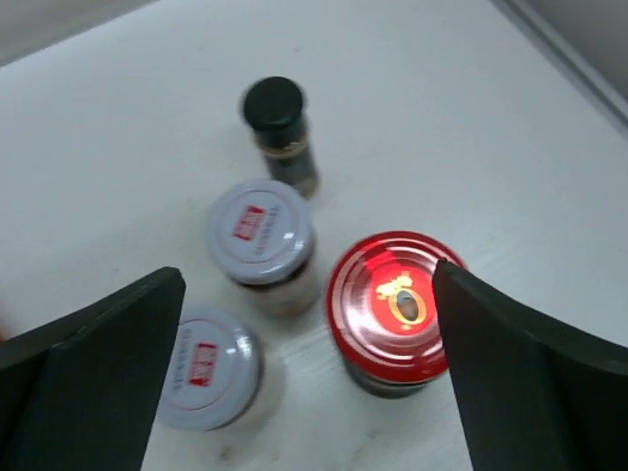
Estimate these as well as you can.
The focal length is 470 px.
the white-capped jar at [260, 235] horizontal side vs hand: left
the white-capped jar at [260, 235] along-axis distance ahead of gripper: 8 centimetres
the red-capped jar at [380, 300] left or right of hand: right
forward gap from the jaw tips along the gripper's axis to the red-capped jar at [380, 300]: 3 centimetres
